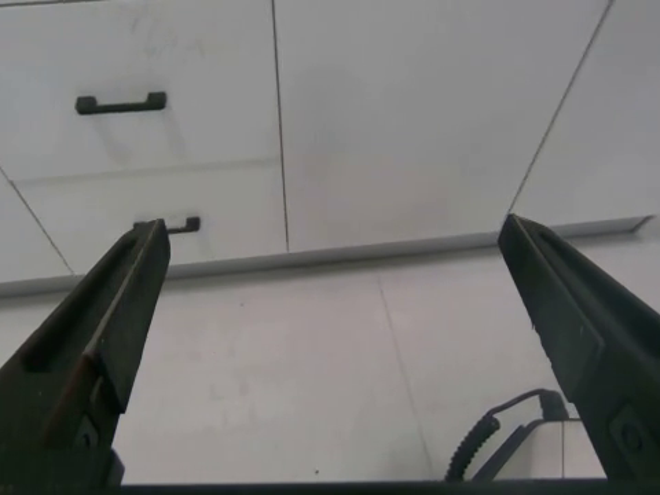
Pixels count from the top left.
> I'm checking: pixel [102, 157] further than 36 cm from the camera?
Yep
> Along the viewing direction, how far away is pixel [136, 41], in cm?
Approximately 47.0 cm
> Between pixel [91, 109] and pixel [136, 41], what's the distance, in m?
Approximately 0.096 m
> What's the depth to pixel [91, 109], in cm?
Approximately 50.1 cm
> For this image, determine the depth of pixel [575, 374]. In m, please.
Approximately 0.098 m
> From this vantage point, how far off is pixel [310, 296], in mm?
Approximately 842 mm
